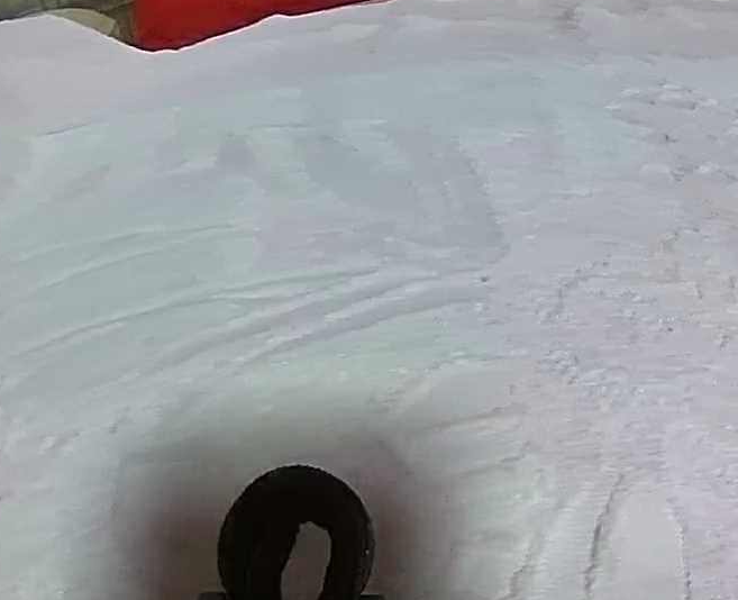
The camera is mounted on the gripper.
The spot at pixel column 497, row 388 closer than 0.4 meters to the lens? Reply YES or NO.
YES.

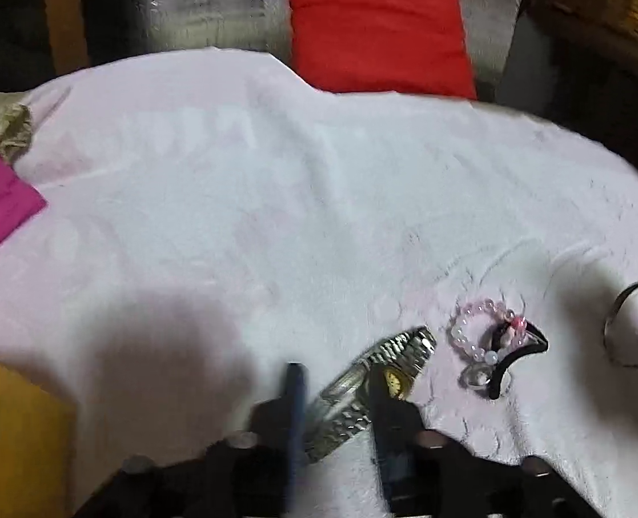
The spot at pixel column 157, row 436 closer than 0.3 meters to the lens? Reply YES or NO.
YES.

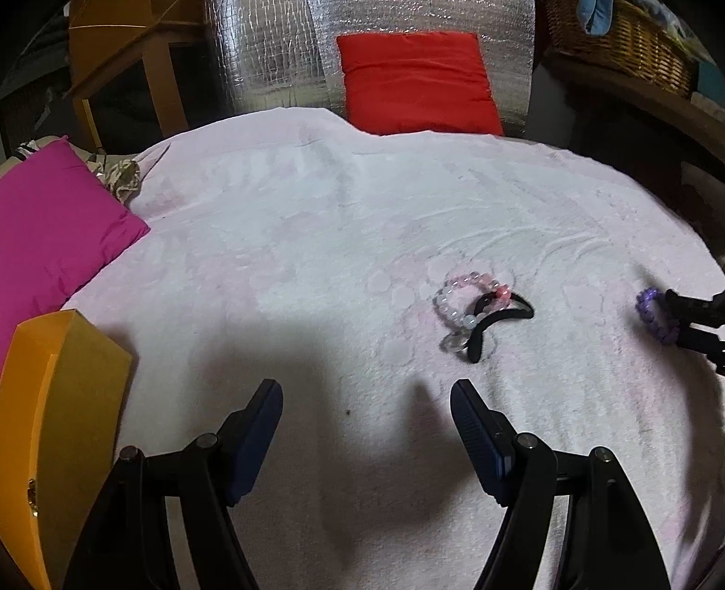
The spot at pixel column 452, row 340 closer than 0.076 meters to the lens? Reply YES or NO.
NO.

